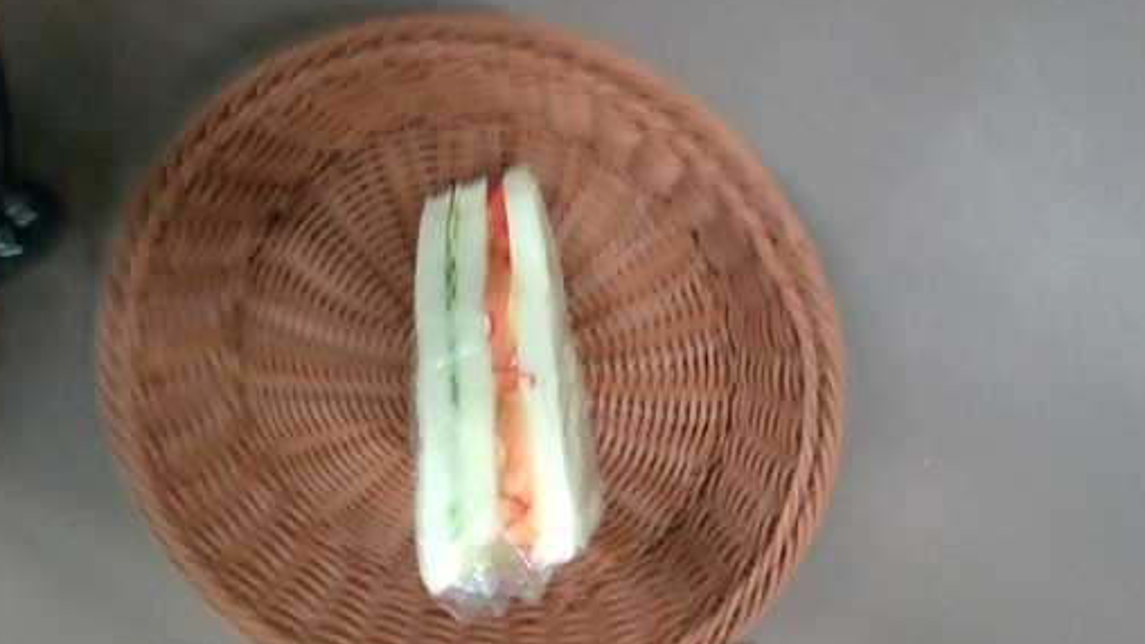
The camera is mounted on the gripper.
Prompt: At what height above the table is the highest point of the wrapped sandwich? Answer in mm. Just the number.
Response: 139

